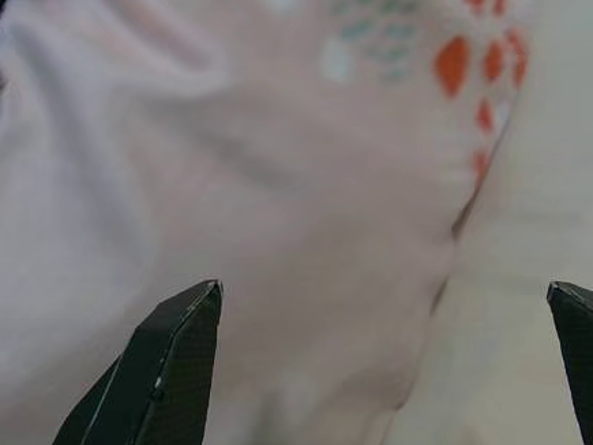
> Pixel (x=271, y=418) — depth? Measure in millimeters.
192 mm
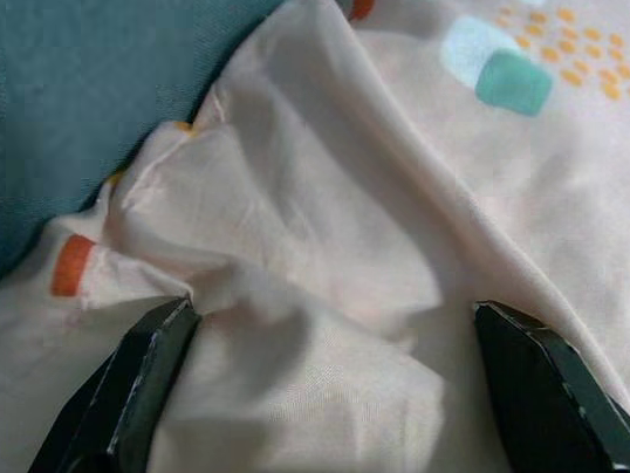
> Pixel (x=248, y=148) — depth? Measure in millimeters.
138 mm
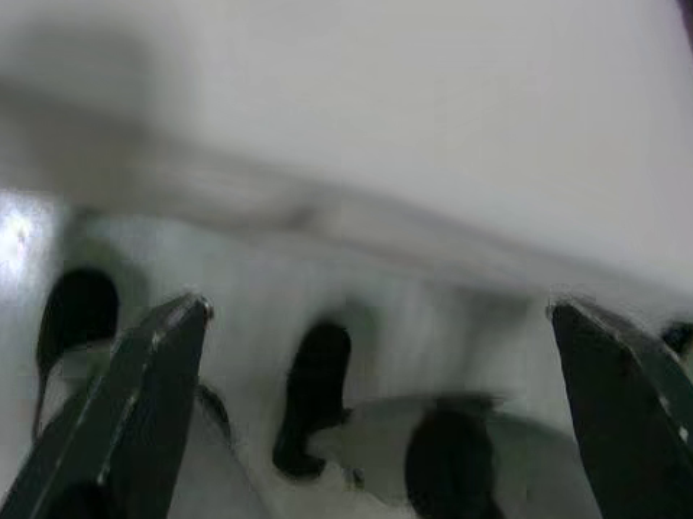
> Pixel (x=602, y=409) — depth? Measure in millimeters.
92 mm
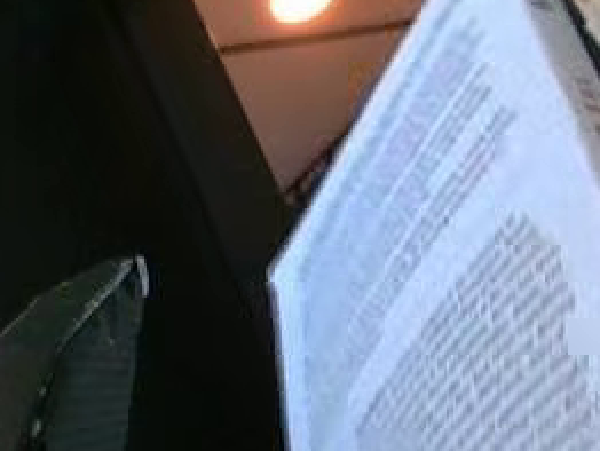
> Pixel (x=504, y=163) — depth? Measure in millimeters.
167 mm
